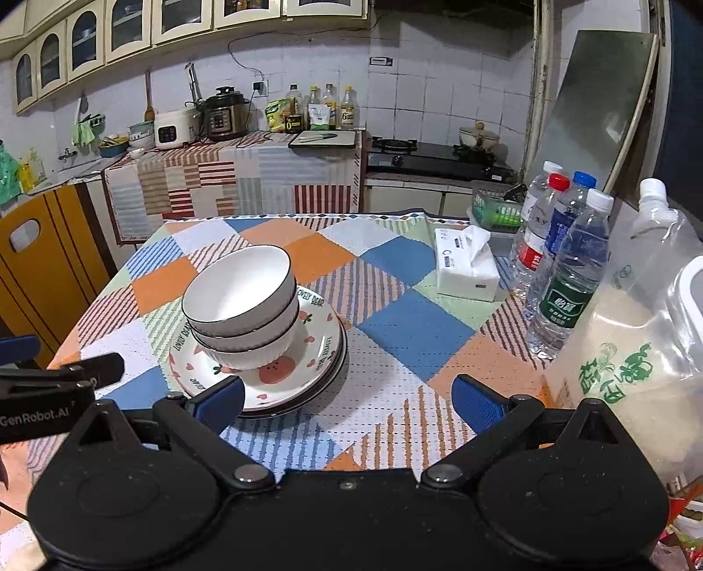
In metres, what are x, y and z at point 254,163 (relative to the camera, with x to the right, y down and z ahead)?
(-0.409, -0.611, 1.289)

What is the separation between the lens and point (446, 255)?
477mm

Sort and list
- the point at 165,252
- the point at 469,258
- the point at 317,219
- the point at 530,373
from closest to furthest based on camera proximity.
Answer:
the point at 530,373 → the point at 469,258 → the point at 165,252 → the point at 317,219

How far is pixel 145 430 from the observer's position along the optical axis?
7.3 cm

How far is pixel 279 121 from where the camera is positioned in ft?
4.887

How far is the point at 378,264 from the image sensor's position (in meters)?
0.552

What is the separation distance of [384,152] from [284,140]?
1.497ft

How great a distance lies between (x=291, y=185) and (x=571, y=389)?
133.9 cm

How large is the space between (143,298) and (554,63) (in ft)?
4.791

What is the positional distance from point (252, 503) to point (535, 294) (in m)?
0.450

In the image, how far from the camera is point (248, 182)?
4.418 ft

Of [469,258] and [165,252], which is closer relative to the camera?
[469,258]

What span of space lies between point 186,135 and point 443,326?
5.281 ft

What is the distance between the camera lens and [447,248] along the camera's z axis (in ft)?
1.621

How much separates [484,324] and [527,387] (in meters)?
0.118

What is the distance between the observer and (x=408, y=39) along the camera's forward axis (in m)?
1.233

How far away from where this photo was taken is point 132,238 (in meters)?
1.509

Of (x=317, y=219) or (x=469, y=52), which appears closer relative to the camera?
(x=317, y=219)

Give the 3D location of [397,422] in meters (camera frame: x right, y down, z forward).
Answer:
(0.051, 0.123, 0.323)

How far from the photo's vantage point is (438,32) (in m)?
1.191

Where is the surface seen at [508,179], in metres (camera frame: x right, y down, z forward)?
(0.739, -0.575, 1.312)

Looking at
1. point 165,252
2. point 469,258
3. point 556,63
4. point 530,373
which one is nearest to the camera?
point 530,373

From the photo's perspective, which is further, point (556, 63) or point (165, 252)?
point (556, 63)
